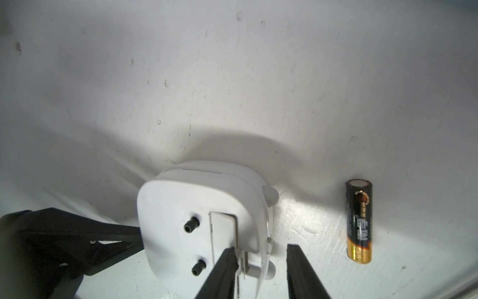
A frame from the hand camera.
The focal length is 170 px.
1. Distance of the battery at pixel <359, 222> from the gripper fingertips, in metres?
0.067 m
